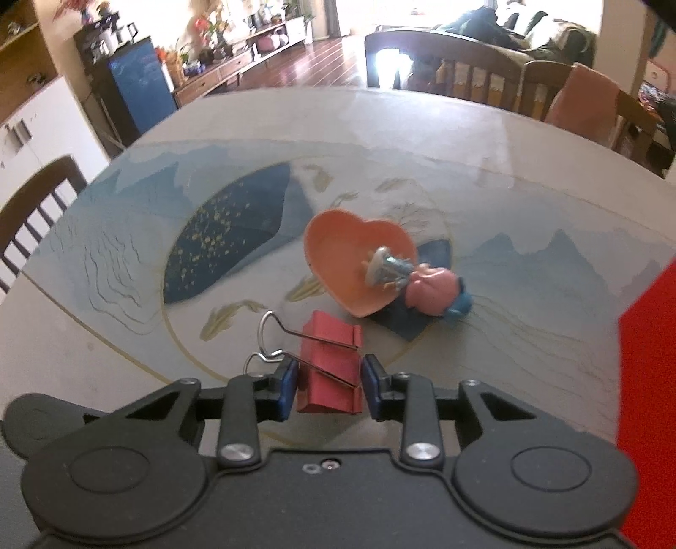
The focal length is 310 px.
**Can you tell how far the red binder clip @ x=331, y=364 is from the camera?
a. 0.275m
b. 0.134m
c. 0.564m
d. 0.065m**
b. 0.134m

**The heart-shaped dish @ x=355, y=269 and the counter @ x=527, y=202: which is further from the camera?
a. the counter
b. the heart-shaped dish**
a. the counter

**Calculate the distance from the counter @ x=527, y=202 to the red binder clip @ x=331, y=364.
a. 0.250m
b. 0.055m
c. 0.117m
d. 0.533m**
a. 0.250m

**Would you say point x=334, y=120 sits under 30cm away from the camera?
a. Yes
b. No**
b. No

